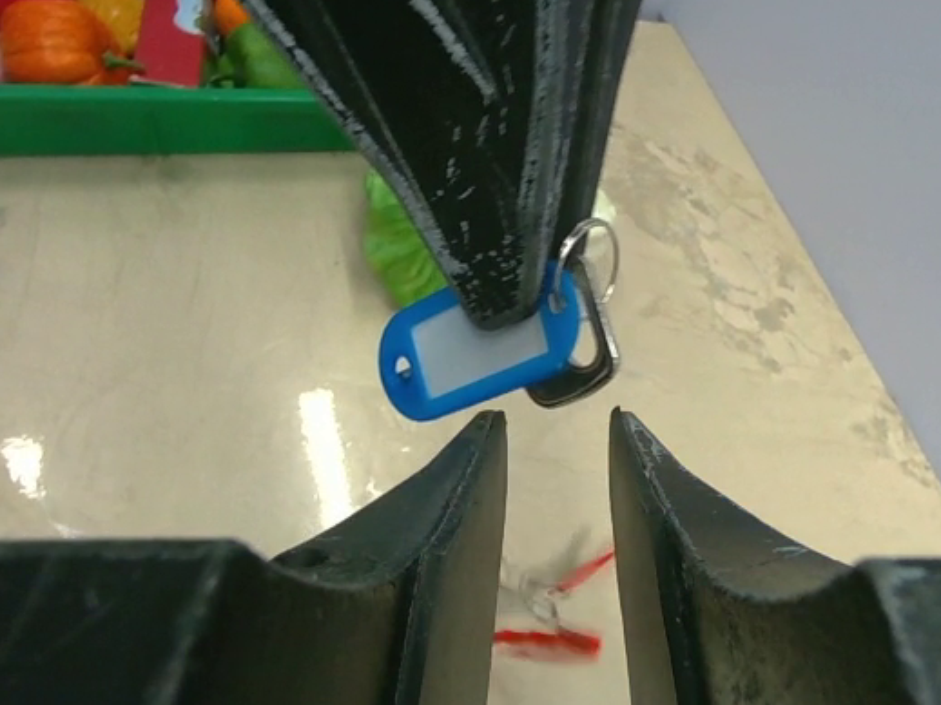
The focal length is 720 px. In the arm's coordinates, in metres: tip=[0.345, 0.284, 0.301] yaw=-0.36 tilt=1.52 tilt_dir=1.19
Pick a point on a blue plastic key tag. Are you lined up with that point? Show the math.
Blue plastic key tag: at (441, 365)
Going straight down, the gripper lands at: (381, 685)
Gap right in the picture ≈ -0.027 m, after correcting for the viewing angle (in raw pixels, the point is right of the landing spot)
Gap up in the picture ≈ 0.000 m
Picture right, in the arm's axes = (cos(yaw), sin(yaw)) = (cos(-0.36), sin(-0.36)) = (0.936, -0.352)
Picture up, in the arm's axes = (-sin(yaw), cos(yaw)) = (0.352, 0.936)
Move = gap right × picture right + gap up × picture up = -0.027 × (0.936, -0.352) + 0.000 × (0.352, 0.936) = (-0.025, 0.010) m
Goal = tip + move = (0.345, 0.284) + (-0.025, 0.010) = (0.320, 0.294) m
Length of the move = √((-0.025)² + 0.010²) = 0.027 m
Lined up (within 0.02 m)? 0.027 ≥ 0.02, so no
